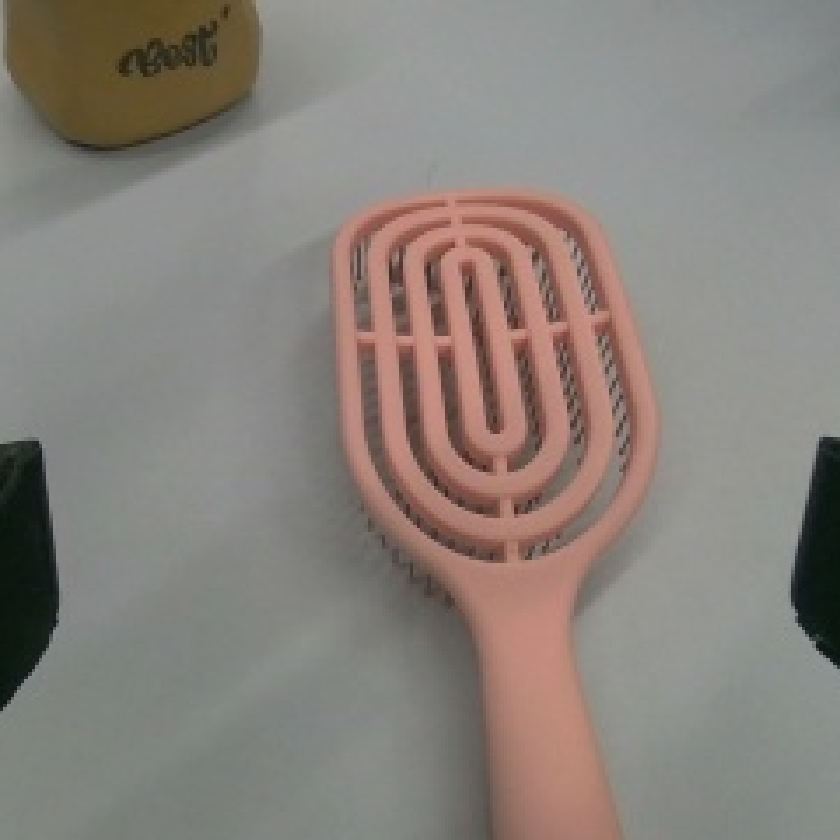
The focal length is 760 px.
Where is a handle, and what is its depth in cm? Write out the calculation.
Location: (551, 785)
Endpoints: (489, 732), (589, 719)
Span in pixels = √((589 - 489)² + (732 - 719)²) = 101 px
Physical span ≈ 2.0 cm
Depth = focal length × physical span / span in pixels = 760 × 2.0 / 101 = 15.0 cm
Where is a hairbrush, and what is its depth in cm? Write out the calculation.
Location: (495, 386)
Endpoints: (372, 523), (634, 510)
Span in pixels = √((634 - 372)² + (523 - 510)²) = 262 px
Physical span ≈ 5.9 cm
Depth = focal length × physical span / span in pixels = 760 × 5.9 / 262 = 17.1 cm
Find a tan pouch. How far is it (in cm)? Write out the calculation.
Location: (127, 68)
Endpoints: (12, 73), (257, 73)
Span in pixels = 257 - 12 = 245 px
Physical span ≈ 7.9 cm
Depth = focal length × physical span / span in pixels = 760 × 7.9 / 245 = 24.5 cm
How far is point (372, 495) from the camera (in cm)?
16.8
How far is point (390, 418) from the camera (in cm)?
17.5
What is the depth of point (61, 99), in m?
0.239
